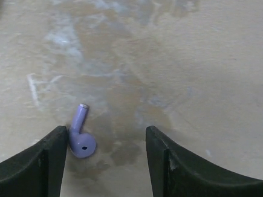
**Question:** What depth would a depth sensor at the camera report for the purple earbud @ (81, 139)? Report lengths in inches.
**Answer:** ~6.0 in

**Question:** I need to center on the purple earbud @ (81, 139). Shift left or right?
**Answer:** left

